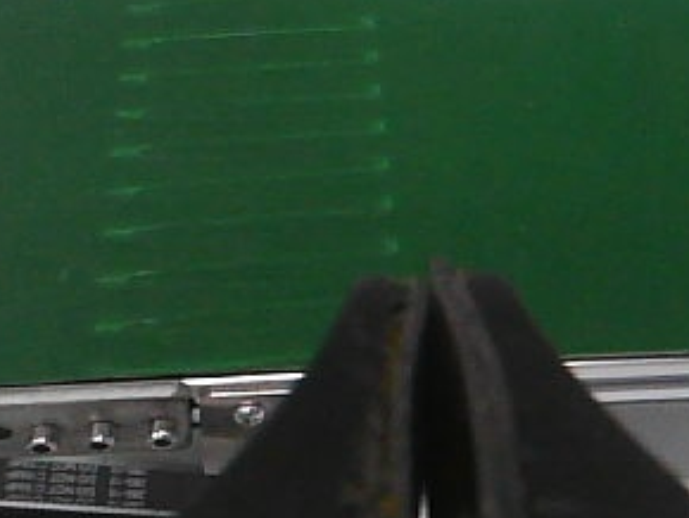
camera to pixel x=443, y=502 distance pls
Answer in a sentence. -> It's about 4.2 inches away.
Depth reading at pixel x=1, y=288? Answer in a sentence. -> Pixel x=1, y=288 sits about 12.6 inches away.
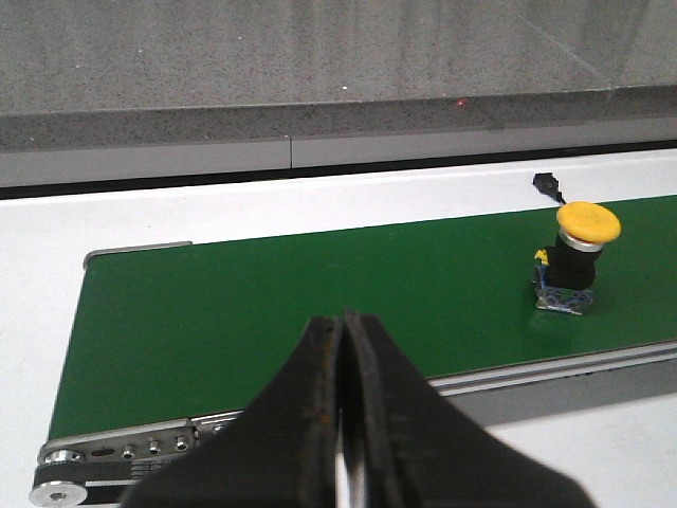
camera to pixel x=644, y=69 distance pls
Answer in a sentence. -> It's about 25.3 inches away.
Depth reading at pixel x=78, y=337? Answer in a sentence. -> Pixel x=78, y=337 sits about 13.4 inches away.
